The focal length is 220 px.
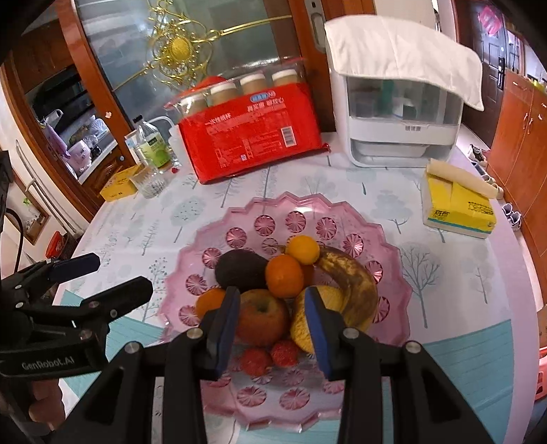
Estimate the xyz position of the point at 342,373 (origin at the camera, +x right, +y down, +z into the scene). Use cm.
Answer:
(2.6, 5.5, 6.1)

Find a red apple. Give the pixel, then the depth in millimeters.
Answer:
(261, 320), 199 millimeters

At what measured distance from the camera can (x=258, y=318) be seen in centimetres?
20.0

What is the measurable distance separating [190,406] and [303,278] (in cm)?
18.1

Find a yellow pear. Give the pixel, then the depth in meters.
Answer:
[300, 328], 0.181 meters

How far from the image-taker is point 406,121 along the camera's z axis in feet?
0.953

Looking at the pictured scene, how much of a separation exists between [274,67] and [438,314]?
0.524m

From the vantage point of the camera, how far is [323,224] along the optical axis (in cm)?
27.6

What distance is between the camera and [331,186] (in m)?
0.385

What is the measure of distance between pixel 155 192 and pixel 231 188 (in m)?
0.238

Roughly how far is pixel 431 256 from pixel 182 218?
18.21 inches

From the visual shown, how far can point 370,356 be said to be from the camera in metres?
0.060

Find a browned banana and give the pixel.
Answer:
[355, 282]

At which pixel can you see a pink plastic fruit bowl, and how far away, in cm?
[306,209], 28.4 cm

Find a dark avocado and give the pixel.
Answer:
(240, 268)

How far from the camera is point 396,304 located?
173mm

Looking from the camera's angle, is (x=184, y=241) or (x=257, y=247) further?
(x=184, y=241)

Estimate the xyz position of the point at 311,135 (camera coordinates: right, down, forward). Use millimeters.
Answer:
(79, -184, 424)

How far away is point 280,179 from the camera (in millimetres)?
428

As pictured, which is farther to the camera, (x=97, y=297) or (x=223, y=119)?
(x=223, y=119)

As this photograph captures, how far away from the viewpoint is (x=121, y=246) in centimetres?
41.9

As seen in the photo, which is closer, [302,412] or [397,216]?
[302,412]
